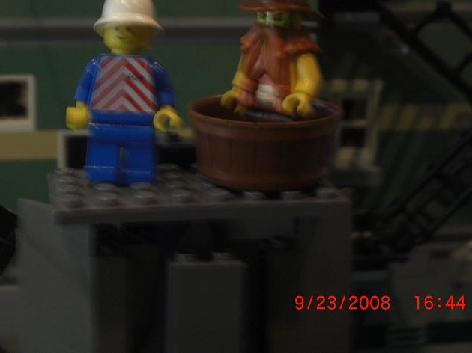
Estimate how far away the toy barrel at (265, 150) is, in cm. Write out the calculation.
Edge pixels: (190, 122), (338, 130)
Real span ~ 3.4 cm
Span in the image = sqrt((338 - 190)**2 + (130 - 122)**2) = 148 px
Focal length ~ 1390 px
Depth = focal length * real span / span in the image = 1390 * 3.4 / 148 = 31.9 cm
